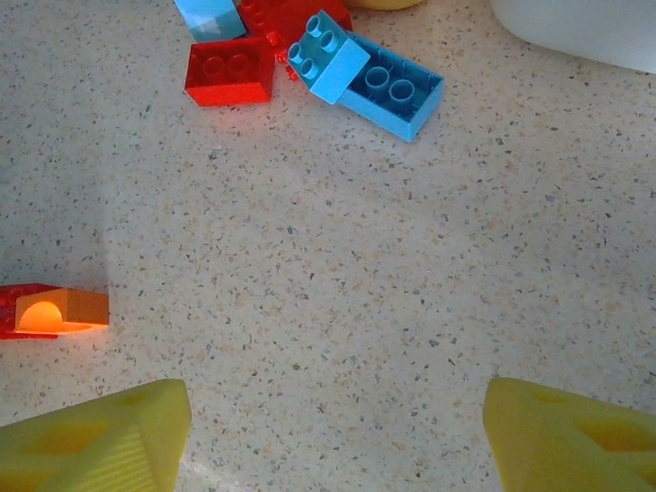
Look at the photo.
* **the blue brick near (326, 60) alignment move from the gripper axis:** 0.004 m left / 0.069 m up
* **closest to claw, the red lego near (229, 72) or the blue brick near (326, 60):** the blue brick
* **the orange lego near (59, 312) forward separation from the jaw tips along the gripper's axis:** 0.105 m
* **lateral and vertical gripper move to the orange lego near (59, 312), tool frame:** 0.144 m left / 0.050 m down
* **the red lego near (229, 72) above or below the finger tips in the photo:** above
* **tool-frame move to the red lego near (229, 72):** 0.061 m left / 0.062 m up / 0.188 m forward
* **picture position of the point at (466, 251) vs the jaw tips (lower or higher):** higher
